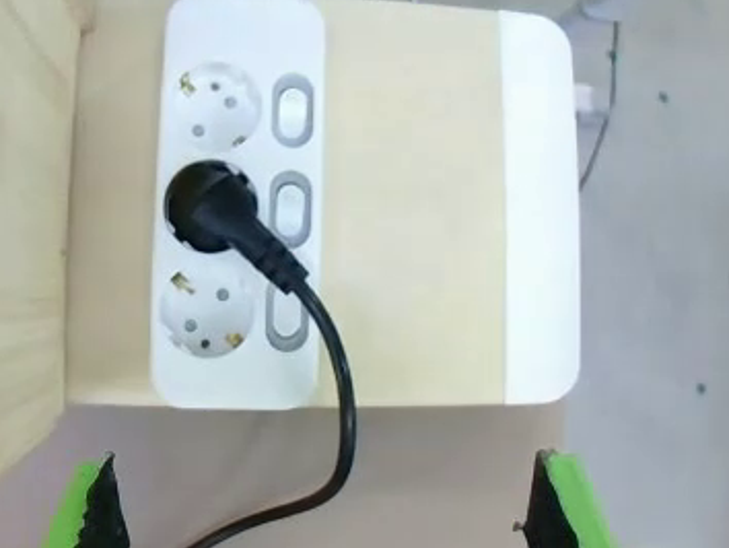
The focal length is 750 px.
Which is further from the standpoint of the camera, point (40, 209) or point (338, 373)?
point (338, 373)

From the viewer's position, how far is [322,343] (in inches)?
12.93

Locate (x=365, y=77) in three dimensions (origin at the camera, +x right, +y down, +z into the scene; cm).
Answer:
(0.1, -9.5, 35.5)

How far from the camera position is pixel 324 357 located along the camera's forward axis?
33.6 centimetres

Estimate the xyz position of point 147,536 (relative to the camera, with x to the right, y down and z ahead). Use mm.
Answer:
(-115, 141, 373)

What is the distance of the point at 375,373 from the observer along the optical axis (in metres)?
0.35

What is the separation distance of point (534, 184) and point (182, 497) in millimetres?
245

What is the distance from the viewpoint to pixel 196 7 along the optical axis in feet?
0.99

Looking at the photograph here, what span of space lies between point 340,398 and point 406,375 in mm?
39

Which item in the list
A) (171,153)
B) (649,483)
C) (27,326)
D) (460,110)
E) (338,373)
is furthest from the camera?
(649,483)

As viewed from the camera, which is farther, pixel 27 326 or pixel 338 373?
pixel 338 373

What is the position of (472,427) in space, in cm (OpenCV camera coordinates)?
(6.1, 8.6, 41.1)

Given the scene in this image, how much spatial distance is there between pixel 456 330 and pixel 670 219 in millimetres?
1272

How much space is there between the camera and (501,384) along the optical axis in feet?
1.18

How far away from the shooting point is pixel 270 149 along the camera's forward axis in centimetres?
30.5

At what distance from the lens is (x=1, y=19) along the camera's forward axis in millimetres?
197

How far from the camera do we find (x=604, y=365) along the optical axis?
142.7 centimetres

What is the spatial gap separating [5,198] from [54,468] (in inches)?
7.81

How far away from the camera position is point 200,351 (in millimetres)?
294

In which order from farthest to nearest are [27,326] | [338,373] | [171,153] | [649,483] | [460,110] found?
[649,483] → [460,110] → [338,373] → [171,153] → [27,326]

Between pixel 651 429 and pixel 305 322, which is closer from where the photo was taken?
pixel 305 322

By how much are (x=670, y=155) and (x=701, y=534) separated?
818 mm

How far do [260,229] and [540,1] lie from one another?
132.0 cm
